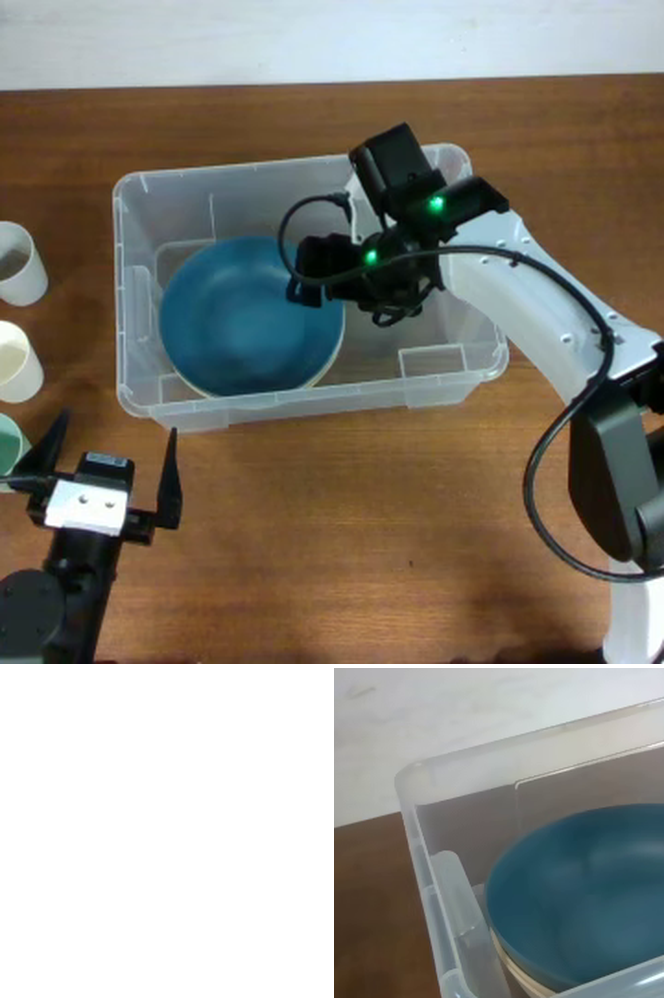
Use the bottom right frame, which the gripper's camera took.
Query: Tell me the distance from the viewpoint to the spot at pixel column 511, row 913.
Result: 294 mm
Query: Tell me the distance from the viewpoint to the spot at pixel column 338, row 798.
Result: 589 mm
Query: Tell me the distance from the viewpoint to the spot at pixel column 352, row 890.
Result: 459 mm
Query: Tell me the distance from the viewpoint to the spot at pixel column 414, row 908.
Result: 412 mm
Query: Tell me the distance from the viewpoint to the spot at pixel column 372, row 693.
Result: 539 mm
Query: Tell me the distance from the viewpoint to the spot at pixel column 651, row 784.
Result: 412 mm
